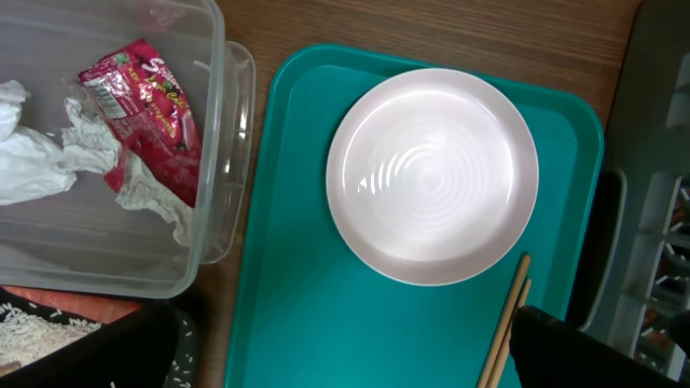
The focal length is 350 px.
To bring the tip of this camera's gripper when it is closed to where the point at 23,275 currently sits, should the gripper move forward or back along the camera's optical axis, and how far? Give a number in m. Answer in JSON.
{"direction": "forward", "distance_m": 0.115}

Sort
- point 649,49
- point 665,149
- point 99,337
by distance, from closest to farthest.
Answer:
point 99,337 → point 665,149 → point 649,49

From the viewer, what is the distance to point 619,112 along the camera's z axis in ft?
1.054

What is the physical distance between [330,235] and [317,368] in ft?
0.420

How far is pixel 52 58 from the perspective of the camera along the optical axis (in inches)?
11.28

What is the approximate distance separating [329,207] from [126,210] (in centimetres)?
17.5

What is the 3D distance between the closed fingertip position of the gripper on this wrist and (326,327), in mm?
249

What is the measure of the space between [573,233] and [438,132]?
16.1 cm

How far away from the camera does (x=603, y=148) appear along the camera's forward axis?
0.318 metres

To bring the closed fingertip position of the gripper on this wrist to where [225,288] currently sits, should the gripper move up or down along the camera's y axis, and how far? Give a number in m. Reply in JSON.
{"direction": "down", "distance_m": 0.051}

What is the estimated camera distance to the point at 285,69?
0.292 m

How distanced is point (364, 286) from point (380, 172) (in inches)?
4.18

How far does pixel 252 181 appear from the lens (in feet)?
1.018

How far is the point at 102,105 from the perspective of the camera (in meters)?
0.263

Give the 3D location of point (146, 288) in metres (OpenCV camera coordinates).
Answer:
(-0.123, 0.057, 0.215)

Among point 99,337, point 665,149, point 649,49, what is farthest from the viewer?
point 649,49

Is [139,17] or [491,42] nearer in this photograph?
[139,17]

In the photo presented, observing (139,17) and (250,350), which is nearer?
(139,17)

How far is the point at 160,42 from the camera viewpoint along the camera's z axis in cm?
28.9

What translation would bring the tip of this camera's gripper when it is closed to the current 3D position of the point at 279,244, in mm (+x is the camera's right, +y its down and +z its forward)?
(-59, 10, 222)

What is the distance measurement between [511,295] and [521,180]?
0.112m

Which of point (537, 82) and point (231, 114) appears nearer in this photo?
point (231, 114)

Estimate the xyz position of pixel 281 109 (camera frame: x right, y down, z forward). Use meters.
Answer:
(-0.055, -0.074, 0.303)

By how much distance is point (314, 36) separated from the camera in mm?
305

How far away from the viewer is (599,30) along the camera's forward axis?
1.067ft

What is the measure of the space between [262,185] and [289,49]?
0.399ft

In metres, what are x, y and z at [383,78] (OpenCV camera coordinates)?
(0.033, -0.104, 0.311)
